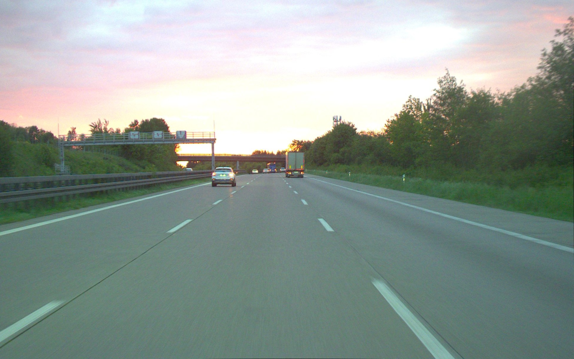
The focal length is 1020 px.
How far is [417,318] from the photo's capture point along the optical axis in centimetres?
1036

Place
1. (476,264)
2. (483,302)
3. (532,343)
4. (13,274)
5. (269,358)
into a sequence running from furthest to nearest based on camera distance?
(476,264) → (13,274) → (483,302) → (532,343) → (269,358)

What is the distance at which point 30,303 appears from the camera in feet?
37.3

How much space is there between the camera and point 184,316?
1038 cm

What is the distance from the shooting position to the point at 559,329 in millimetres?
9668

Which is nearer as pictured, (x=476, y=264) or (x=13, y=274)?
(x=13, y=274)

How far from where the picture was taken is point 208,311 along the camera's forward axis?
10.8 meters

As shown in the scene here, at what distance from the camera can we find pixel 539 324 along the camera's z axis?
1005cm

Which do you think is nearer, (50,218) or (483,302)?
(483,302)

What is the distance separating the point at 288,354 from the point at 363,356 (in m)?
0.62

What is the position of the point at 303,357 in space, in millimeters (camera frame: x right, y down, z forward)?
(148, 1448, 8201)

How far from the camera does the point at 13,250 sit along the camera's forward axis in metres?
18.3

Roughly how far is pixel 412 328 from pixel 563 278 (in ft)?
16.9

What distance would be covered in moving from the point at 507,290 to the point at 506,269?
8.24 feet

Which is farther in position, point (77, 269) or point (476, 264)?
point (476, 264)

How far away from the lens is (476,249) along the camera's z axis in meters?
19.0

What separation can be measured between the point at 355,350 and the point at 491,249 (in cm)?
1089

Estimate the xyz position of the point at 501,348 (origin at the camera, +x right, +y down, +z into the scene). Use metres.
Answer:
(1.84, 1.45, 8.72)

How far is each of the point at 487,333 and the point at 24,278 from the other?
22.9 feet

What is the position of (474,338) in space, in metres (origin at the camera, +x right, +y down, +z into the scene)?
(1.70, 1.45, 9.20)

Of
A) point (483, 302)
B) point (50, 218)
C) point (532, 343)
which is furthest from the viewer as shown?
point (50, 218)

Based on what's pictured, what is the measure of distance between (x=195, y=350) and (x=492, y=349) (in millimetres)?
2468

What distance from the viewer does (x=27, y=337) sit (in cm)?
920
